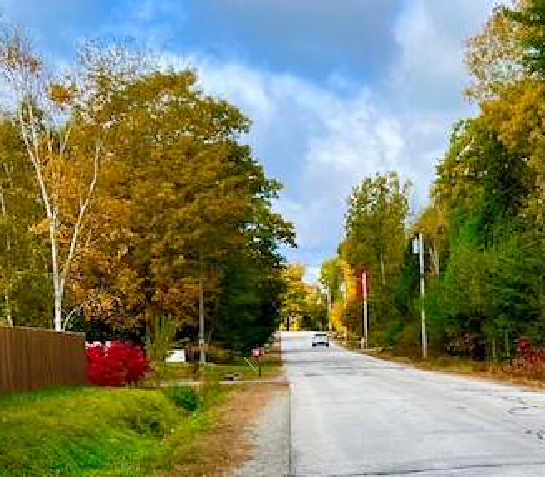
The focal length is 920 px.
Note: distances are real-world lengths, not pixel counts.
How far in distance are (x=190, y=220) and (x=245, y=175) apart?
1073 centimetres

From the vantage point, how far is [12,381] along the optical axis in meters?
19.1

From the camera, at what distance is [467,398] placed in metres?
23.0

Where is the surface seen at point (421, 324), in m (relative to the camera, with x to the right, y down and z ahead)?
(9.93, 5.76, 61.28)

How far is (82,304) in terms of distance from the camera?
3501 cm

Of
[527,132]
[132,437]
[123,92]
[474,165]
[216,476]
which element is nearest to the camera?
[216,476]

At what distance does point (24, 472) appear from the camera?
1131 centimetres

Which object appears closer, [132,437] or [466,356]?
[132,437]

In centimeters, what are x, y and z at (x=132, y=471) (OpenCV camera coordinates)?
(-188, 314, 1292)

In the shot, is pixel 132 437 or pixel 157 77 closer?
pixel 132 437

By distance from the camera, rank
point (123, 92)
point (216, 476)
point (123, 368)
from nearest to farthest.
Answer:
point (216, 476)
point (123, 368)
point (123, 92)

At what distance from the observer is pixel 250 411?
2261 cm

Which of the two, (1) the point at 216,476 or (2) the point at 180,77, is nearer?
(1) the point at 216,476

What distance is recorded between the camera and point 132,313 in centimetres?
4376

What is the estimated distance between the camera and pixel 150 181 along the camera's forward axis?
128 ft

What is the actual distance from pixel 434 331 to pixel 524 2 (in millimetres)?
21299

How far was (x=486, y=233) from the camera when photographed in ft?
169

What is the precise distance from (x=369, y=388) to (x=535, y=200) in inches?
893

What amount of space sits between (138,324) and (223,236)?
570 centimetres

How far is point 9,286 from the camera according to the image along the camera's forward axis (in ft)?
98.6

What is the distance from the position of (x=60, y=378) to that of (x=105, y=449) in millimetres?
9288

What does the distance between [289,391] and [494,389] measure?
6442 millimetres

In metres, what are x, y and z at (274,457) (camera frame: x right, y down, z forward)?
(0.05, 3.16, 13.55)
